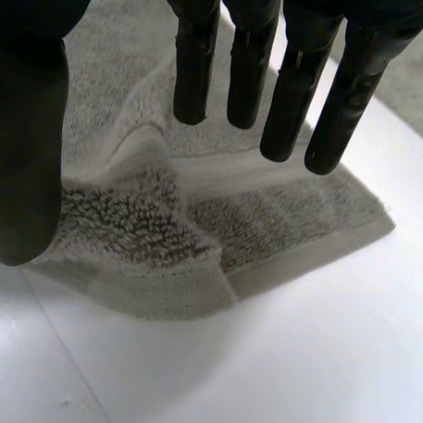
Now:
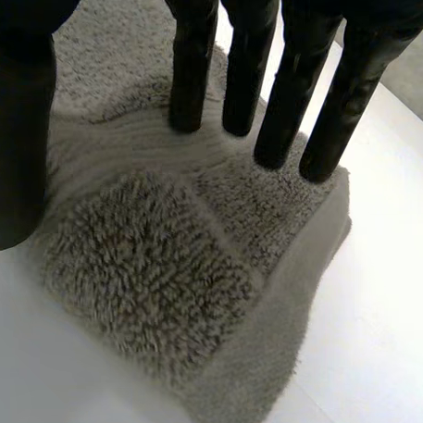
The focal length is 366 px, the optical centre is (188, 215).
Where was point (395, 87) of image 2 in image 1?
out of view
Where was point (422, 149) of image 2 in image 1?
out of view
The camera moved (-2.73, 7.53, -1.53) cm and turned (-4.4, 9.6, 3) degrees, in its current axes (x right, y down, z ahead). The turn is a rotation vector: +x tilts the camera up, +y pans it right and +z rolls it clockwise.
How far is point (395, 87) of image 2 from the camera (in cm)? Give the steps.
In image 1: out of view, so can't triangulate
Depth by eye ≈ 54.7 cm
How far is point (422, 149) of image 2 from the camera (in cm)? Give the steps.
In image 1: out of view, so can't triangulate
Depth by eye ≈ 45.9 cm
